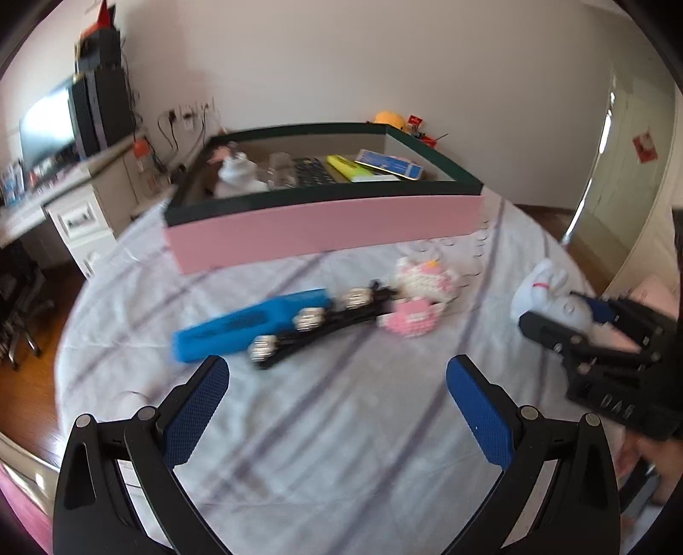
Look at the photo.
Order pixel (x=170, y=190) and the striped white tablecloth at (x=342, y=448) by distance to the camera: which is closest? striped white tablecloth at (x=342, y=448)
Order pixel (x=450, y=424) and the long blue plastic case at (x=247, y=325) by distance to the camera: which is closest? pixel (x=450, y=424)
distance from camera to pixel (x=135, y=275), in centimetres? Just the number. 18.5
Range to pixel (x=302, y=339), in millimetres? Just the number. 142
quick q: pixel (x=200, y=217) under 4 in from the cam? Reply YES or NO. NO.
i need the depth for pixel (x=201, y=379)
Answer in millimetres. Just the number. 83
